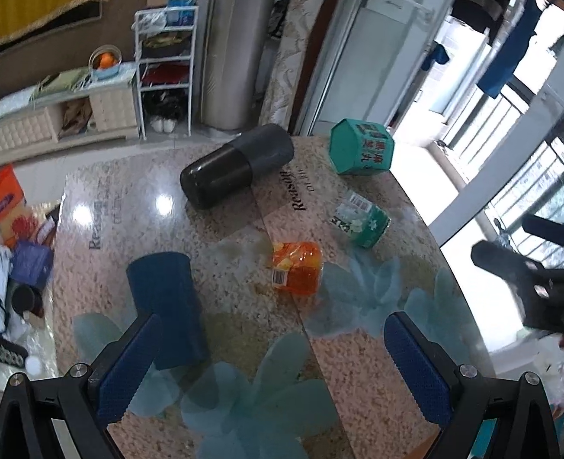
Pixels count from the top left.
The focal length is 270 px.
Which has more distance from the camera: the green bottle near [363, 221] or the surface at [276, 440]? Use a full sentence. In this photo, of the surface at [276, 440] and the green bottle near [363, 221], the more distant one is the green bottle near [363, 221].
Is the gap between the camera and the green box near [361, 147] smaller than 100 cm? yes
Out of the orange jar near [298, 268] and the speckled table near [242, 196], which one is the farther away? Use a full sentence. Looking at the orange jar near [298, 268] and the speckled table near [242, 196], the one further back is the speckled table.
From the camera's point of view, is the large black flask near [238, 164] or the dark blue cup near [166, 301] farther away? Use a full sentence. Checking the dark blue cup near [166, 301] against the large black flask near [238, 164], the farther from the camera turns out to be the large black flask.
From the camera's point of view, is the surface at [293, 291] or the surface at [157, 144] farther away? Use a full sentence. Comparing the surface at [293, 291] and the surface at [157, 144], the more distant object is the surface at [157, 144].
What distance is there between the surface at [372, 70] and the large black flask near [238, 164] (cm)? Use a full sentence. A straight line from the surface at [372, 70] to the large black flask near [238, 164] would be 151.9 cm long.
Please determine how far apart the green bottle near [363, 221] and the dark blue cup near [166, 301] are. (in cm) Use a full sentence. The direct distance between the green bottle near [363, 221] and the dark blue cup near [166, 301] works out to 27.8 cm.
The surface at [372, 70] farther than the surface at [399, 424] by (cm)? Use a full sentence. The front-to-back separation from the surface at [399, 424] back to the surface at [372, 70] is 113.2 cm.
